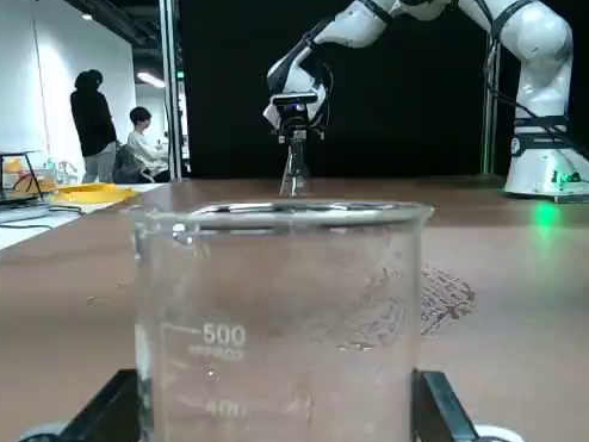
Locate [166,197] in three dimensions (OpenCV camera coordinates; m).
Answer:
(-0.330, -0.061, 1.207)

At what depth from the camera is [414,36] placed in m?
1.67

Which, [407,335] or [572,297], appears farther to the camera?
[572,297]

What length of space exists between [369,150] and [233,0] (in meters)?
0.72

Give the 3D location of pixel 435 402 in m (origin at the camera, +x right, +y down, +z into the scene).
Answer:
(0.036, 0.046, 0.116)

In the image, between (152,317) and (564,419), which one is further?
(564,419)

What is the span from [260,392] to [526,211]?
87.0 centimetres

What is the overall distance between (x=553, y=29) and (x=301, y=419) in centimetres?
97.4

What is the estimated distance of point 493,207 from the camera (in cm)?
89.8

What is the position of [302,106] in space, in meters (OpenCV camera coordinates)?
(0.018, -0.252, 1.023)

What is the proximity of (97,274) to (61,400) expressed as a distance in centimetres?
27.1

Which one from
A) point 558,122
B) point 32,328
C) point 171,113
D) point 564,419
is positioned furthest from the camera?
point 171,113

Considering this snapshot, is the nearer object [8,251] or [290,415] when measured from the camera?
[290,415]

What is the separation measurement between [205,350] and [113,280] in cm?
41.4

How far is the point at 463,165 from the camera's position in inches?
69.42

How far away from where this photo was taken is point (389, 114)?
1720 millimetres

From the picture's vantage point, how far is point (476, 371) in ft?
0.93

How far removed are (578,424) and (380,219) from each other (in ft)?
0.64

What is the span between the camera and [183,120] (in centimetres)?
169.9

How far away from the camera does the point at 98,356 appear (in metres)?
0.32

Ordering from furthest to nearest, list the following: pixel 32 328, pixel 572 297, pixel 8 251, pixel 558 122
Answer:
pixel 558 122 → pixel 8 251 → pixel 572 297 → pixel 32 328

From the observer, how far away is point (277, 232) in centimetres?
11.1

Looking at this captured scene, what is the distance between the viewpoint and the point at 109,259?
583 mm
